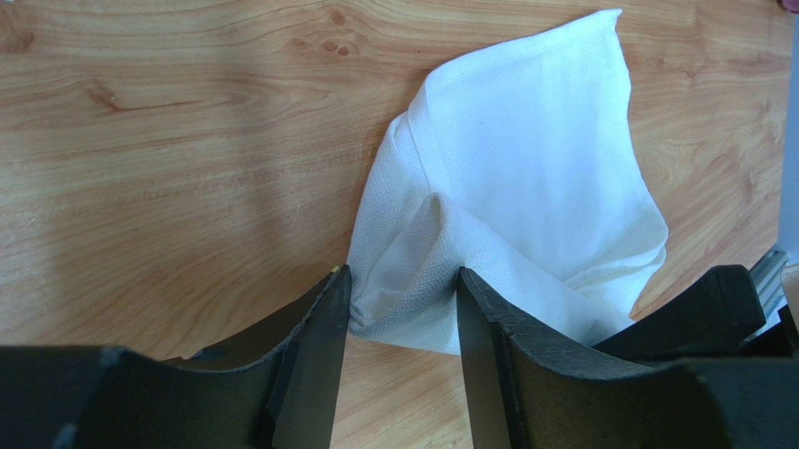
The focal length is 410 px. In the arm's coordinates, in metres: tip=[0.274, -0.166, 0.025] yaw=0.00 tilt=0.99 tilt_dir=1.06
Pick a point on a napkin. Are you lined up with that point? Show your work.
Napkin: pixel (525, 149)
Going straight down, the gripper lands at: (403, 280)
Offset right in the picture ≈ 0.089 m
Offset up in the picture ≈ 0.057 m
Picture right, in the arm's axes = (cos(yaw), sin(yaw)) = (cos(0.00), sin(0.00)) = (1.000, 0.000)
Picture up, in the arm's axes = (-sin(yaw), cos(yaw)) = (0.000, 1.000)
Move = offset right × picture right + offset up × picture up = 0.089 × (1.000, 0.000) + 0.057 × (0.000, 1.000) = (0.089, 0.057) m
Goal = tip + move = (0.274, -0.166) + (0.089, 0.057) = (0.363, -0.109) m
Length of the move = √(0.089² + 0.057²) = 0.106 m
Lined up (within 0.02 m)? 0.106 ≥ 0.02, so no
